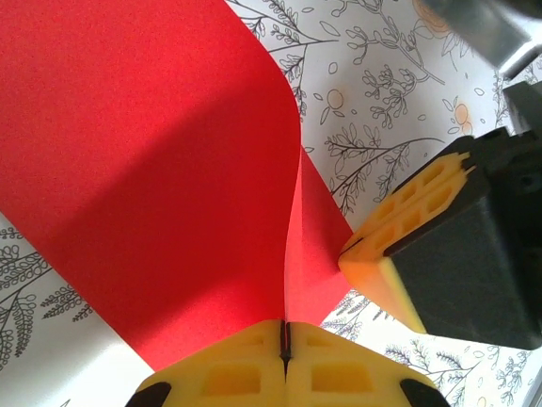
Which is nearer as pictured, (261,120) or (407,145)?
(261,120)

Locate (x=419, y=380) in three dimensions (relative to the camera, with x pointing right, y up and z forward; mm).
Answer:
(25, -30, 62)

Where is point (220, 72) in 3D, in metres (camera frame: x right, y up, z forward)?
(-0.019, 0.049, 0.136)

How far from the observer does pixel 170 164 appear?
4.99 inches

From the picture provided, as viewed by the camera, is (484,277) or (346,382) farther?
(484,277)

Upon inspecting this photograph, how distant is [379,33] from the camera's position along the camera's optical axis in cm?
17.8

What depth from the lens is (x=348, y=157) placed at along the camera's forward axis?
0.17 metres

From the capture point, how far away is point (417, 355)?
0.19 metres

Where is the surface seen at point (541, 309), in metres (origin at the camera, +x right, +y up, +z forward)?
(0.085, -0.033, 0.112)

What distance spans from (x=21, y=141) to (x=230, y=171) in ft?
0.21

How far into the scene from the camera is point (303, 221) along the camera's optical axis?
0.499ft

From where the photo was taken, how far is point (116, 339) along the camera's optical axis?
0.387 feet

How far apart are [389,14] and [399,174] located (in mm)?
80

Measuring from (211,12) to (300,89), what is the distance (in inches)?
1.78

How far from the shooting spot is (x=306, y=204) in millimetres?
153

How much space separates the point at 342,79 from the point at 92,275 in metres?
0.13

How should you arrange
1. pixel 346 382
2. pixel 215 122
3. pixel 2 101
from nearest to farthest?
1. pixel 346 382
2. pixel 2 101
3. pixel 215 122

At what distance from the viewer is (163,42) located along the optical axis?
12.6 cm

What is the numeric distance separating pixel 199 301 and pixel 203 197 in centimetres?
3.7

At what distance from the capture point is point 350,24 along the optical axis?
0.17m

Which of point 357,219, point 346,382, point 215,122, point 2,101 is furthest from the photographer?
point 357,219

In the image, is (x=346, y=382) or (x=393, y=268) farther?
(x=393, y=268)
